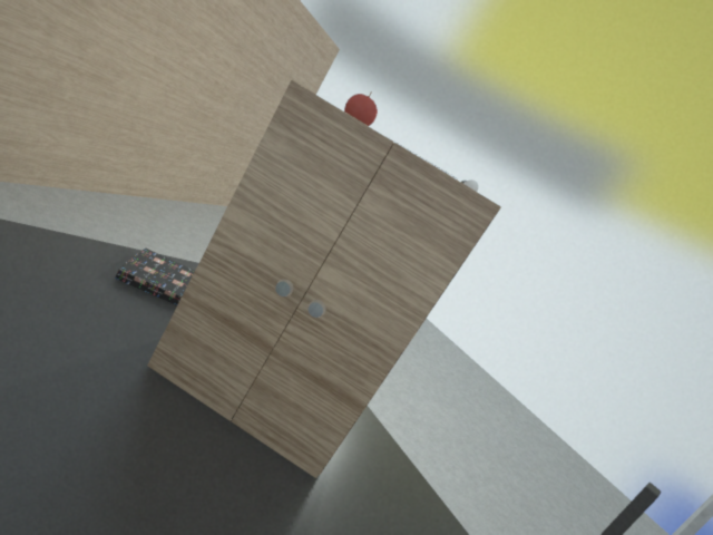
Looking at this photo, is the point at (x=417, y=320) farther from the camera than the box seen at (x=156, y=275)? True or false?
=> False
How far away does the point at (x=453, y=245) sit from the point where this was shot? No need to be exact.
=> 24 in
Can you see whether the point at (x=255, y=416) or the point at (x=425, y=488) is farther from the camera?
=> The point at (x=425, y=488)
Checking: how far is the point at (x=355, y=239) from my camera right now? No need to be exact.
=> 25 in
